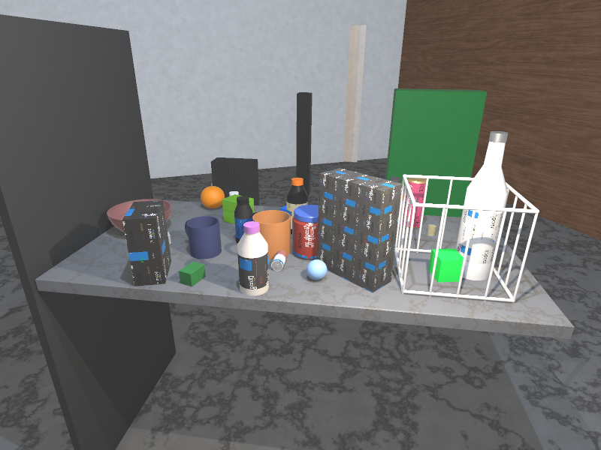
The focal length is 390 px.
Where along the depth axis is the box @ column 147, row 242, counting from the camera? Answer in inches.
29.6 in.
Which lies at a shorter distance from the camera: the spot at pixel column 369, row 254 or the mug @ column 204, row 237?
The spot at pixel column 369, row 254.
Can you tell if the block @ column 192, row 274 is more than 59 in away from the camera? Reply YES or NO.
NO.
From this vantage point, how far off is the spot at pixel column 310, row 307? Answer in inches.
29.1 in.
Distance of the spot at pixel column 122, row 370 from the lens? Answer in inches.
45.6 in.
How far does the spot at pixel column 70, row 199 lie from the point of view of this shot? Answer in inches.
35.4 in.
what depth is the spot at pixel column 282, row 241 at
Answer in inches.
34.8 in.
